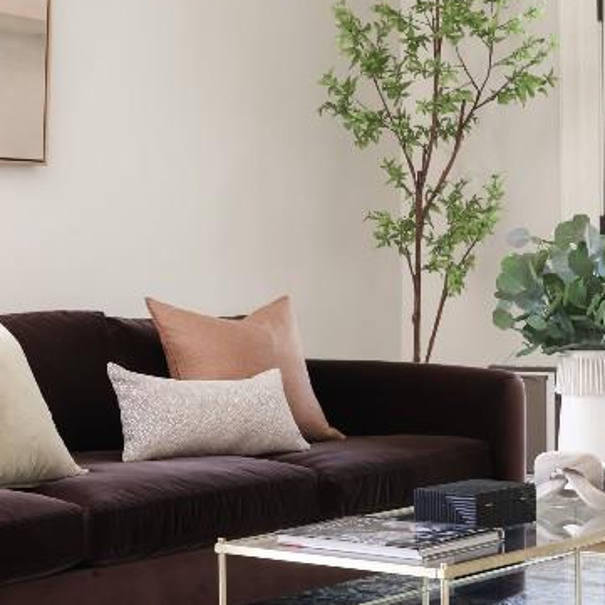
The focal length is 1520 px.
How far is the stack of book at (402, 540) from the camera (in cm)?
259.8
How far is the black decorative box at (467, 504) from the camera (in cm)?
273.6
